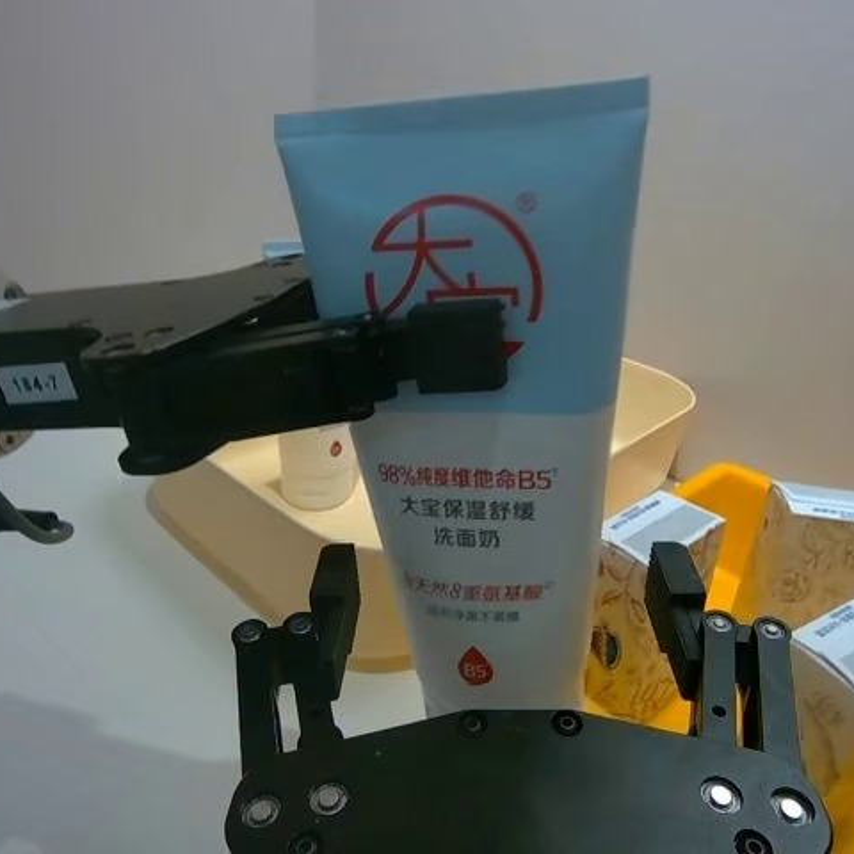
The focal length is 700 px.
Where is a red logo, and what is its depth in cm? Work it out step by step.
Pixel: (468, 223)
Edge pixels: (453, 297), (458, 194)
Apparent size = √((458 − 453)² + (297 − 194)²) = 103 px
True size ≈ 2.0 cm
Depth = focal length × true size / apparent size = 700 × 2.0 / 103 = 13.6 cm
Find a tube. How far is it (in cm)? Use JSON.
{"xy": [500, 196], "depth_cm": 13.2}
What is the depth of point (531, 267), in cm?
13.7
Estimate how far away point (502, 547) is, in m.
0.167
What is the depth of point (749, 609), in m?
0.358
